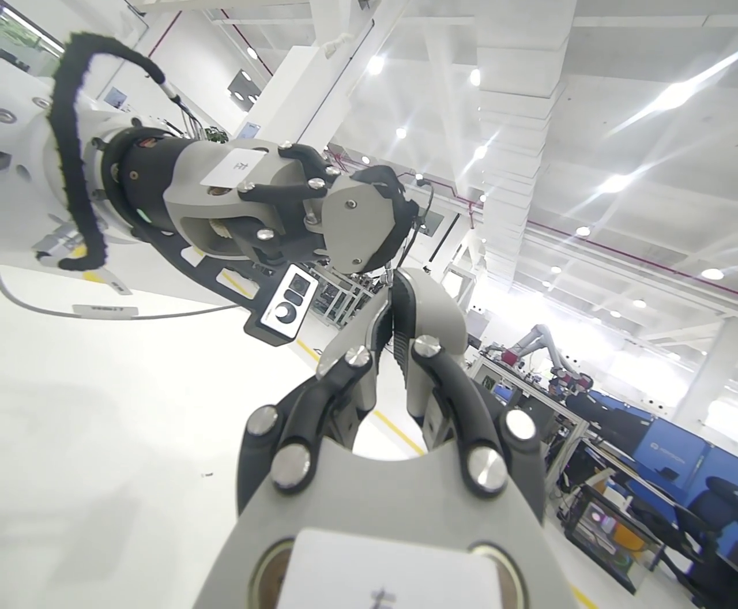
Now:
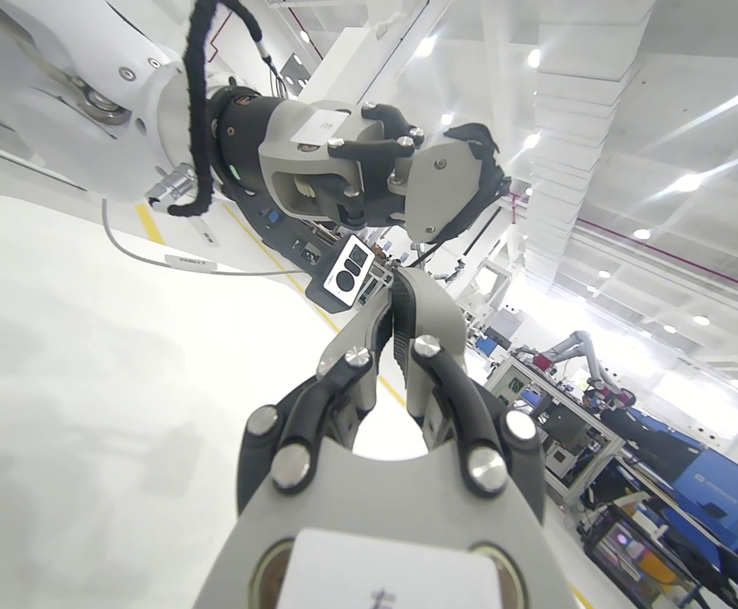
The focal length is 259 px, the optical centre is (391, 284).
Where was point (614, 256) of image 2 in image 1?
[562, 252]
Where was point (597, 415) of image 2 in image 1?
[562, 402]
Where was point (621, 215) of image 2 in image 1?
[563, 216]
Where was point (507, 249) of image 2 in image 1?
[469, 253]
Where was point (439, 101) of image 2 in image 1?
[393, 116]
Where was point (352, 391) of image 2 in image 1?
on the gripper
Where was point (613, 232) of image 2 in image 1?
[559, 231]
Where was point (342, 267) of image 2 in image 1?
[282, 299]
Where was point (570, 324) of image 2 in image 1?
[531, 319]
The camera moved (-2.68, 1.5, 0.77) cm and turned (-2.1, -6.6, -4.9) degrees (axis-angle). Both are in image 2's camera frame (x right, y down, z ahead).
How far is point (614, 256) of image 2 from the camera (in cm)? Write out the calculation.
Match in image 1: (562, 252)
Lens distortion: small
Without the rotation = (562, 252) rotated by (2.1, 6.6, 4.9) degrees = (612, 256)
Parallax in x = 612 - 614 = -2 px, too small to triangulate
Estimated depth ≈ 566.1 cm
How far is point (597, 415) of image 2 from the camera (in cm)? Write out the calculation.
Match in image 1: (562, 402)
Lens distortion: small
Without the rotation = (562, 402) rotated by (2.1, 6.6, 4.9) degrees = (593, 417)
Parallax in x = 593 - 597 = -4 px, too small to triangulate
Estimated depth ≈ 285.0 cm
